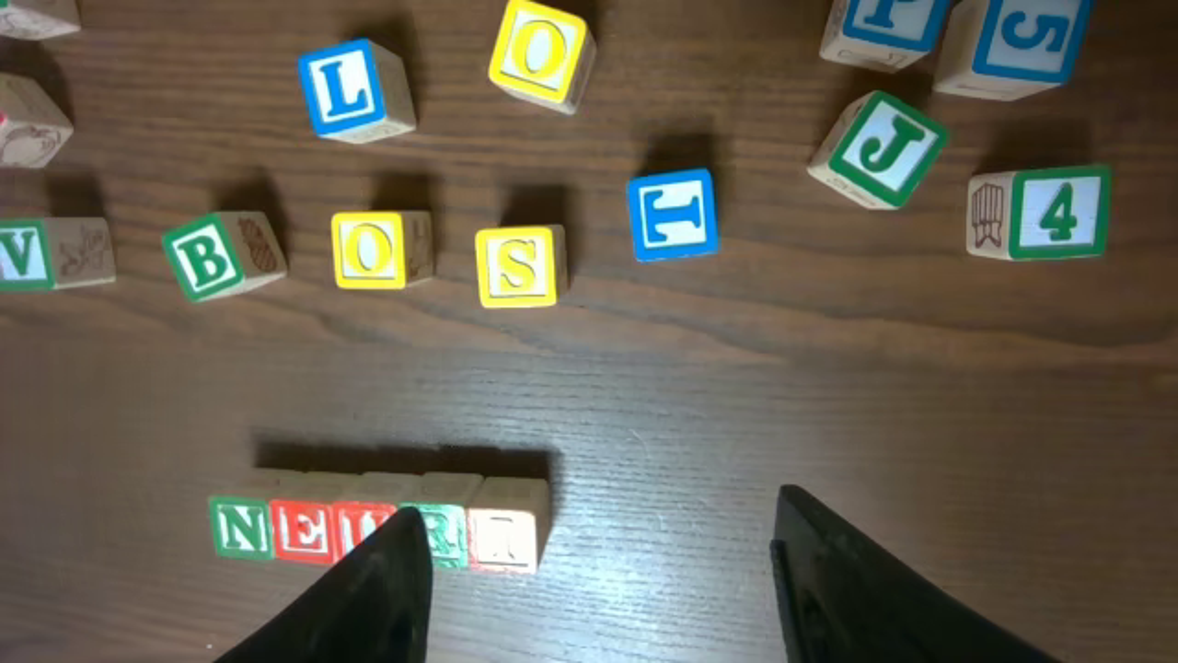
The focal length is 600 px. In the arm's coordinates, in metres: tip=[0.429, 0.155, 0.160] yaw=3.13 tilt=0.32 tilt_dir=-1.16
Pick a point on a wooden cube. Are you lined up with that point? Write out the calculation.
Wooden cube: at (1013, 37)
Going straight down, the gripper lands at: (636, 356)
Gap right in the picture ≈ 0.122 m
Gap up in the picture ≈ 0.115 m
Picture right, in the arm's axes = (cos(yaw), sin(yaw)) = (cos(3.13), sin(3.13)) = (-1.000, 0.012)
Picture up, in the arm's axes = (-sin(yaw), cos(yaw)) = (-0.012, -1.000)
Move = gap right * picture right + gap up * picture up = 0.122 * (-1.000, 0.012) + 0.115 * (-0.012, -1.000) = (-0.123, -0.114) m
New position = tip + move = (0.429, 0.155) + (-0.123, -0.114) = (0.306, 0.041) m
Length of the move = sqrt((-0.123)^2 + (-0.114)^2) = 0.168 m
Lined up (within 0.02 m)? 0.168 >= 0.02, so no
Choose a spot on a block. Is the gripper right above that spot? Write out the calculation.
Block: at (545, 46)
Going straight down, the gripper lands at: (636, 356)
Gap right in the picture ≈ -0.032 m
Gap up in the picture ≈ 0.118 m
Picture right, in the arm's axes = (cos(yaw), sin(yaw)) = (cos(3.13), sin(3.13)) = (-1.000, 0.012)
Picture up, in the arm's axes = (-sin(yaw), cos(yaw)) = (-0.012, -1.000)
Move = gap right * picture right + gap up * picture up = -0.032 * (-1.000, 0.012) + 0.118 * (-0.012, -1.000) = (0.031, -0.118) m
New position = tip + move = (0.429, 0.155) + (0.031, -0.118) = (0.460, 0.037) m
Length of the move = sqrt(0.031^2 + (-0.118)^2) = 0.122 m
Lined up (within 0.02 m)? 0.122 >= 0.02, so no
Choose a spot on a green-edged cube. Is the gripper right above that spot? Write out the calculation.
Green-edged cube: at (223, 249)
Going straight down, the gripper lands at: (636, 356)
Gap right in the picture ≈ -0.167 m
Gap up in the picture ≈ 0.046 m
Picture right, in the arm's axes = (cos(yaw), sin(yaw)) = (cos(3.13), sin(3.13)) = (-1.000, 0.012)
Picture up, in the arm's axes = (-sin(yaw), cos(yaw)) = (-0.012, -1.000)
Move = gap right * picture right + gap up * picture up = -0.167 * (-1.000, 0.012) + 0.046 * (-0.012, -1.000) = (0.166, -0.048) m
New position = tip + move = (0.429, 0.155) + (0.166, -0.048) = (0.595, 0.107) m
Length of the move = sqrt(0.166^2 + (-0.048)^2) = 0.173 m
Lined up (within 0.02 m)? 0.173 >= 0.02, so no
